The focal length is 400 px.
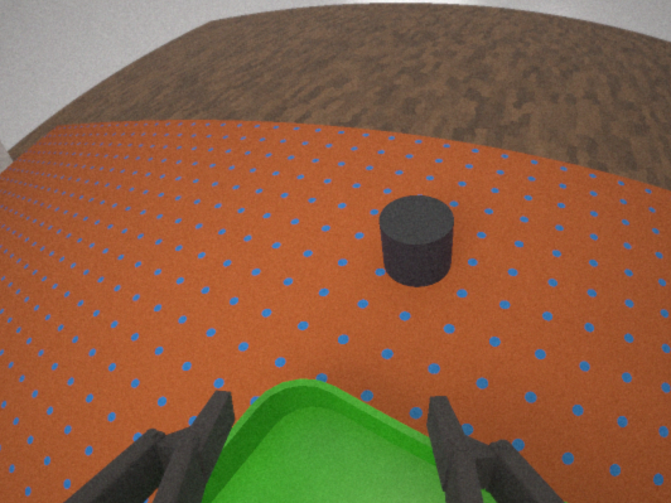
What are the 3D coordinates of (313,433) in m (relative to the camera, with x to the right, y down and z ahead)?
(-0.012, 0.093, 0.191)

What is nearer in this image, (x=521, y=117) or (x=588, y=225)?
(x=588, y=225)

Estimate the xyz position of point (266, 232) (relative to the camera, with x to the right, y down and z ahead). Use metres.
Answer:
(-0.054, -0.015, 0.314)

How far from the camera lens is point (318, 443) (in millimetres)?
187

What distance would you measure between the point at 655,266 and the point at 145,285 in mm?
387

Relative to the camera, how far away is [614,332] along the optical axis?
20.0 centimetres

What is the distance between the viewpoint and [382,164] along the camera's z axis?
35.6cm

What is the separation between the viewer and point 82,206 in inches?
16.31

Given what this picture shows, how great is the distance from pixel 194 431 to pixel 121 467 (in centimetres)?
3.2

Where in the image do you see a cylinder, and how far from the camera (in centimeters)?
[416, 240], 22.8 centimeters

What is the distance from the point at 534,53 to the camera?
229.8 cm

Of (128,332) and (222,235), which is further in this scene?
(222,235)

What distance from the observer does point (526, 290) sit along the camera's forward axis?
9.24 inches

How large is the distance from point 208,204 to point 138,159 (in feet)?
0.623

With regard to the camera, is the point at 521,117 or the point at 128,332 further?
the point at 521,117

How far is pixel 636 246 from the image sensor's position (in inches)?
9.52

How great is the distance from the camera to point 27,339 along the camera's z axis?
10.86 inches

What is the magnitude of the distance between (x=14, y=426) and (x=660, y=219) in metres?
0.535
